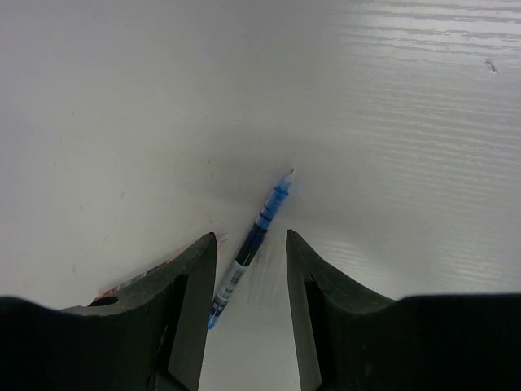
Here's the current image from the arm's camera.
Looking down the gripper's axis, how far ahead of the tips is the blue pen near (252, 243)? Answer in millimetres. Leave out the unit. 22
